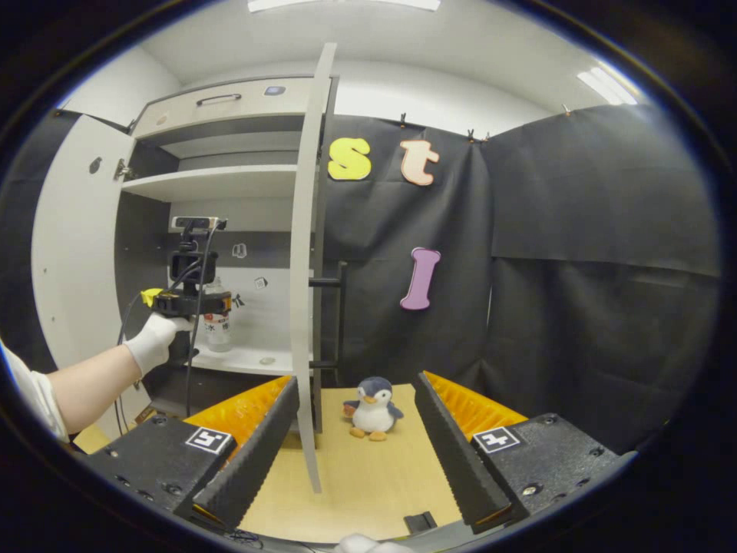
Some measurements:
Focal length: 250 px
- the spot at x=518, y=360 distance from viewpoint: 884 mm
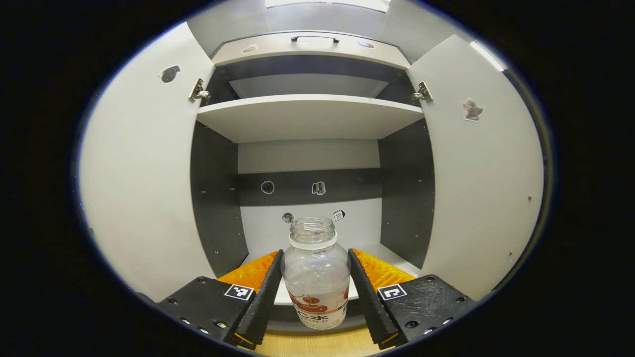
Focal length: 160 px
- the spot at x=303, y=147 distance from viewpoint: 474 mm
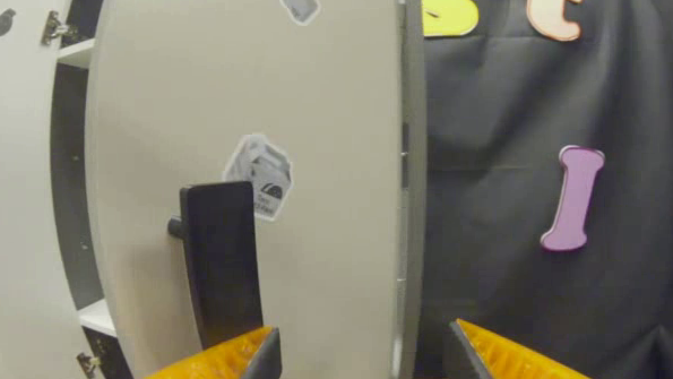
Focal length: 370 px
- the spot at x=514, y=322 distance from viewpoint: 771 mm
